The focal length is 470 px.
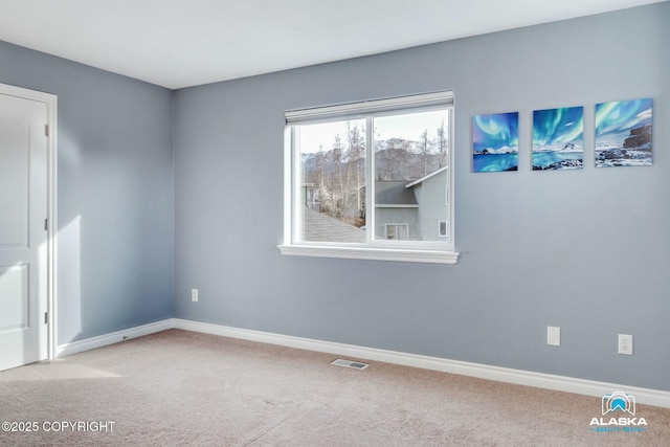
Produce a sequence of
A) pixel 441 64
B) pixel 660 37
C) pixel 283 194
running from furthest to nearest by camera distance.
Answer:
pixel 283 194, pixel 441 64, pixel 660 37

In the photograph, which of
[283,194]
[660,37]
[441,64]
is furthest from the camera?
[283,194]

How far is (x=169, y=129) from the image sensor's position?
466 cm

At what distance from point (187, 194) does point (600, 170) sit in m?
3.53

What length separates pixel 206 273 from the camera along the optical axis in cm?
452

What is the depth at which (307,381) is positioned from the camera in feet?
10.4

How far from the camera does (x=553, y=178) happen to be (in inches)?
119

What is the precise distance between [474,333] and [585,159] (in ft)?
4.45

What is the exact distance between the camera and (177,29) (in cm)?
317

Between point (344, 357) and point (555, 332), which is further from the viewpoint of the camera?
point (344, 357)

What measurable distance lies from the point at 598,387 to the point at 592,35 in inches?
86.1

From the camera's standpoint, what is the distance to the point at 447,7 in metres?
2.82

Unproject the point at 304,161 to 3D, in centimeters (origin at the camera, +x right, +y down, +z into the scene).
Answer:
(-27, -55, 417)

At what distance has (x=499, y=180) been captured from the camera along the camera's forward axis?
3197 millimetres

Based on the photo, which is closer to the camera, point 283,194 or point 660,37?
point 660,37

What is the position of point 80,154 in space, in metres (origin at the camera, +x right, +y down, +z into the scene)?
(-2.10, -0.57, 3.87)

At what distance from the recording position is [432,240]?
3.55 metres

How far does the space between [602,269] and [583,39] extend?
1440mm

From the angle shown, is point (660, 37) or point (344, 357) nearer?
point (660, 37)

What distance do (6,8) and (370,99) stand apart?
7.98ft

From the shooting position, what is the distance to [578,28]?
295 cm

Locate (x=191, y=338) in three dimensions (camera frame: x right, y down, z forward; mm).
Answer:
(-1311, 1049, 4277)

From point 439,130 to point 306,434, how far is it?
230 cm
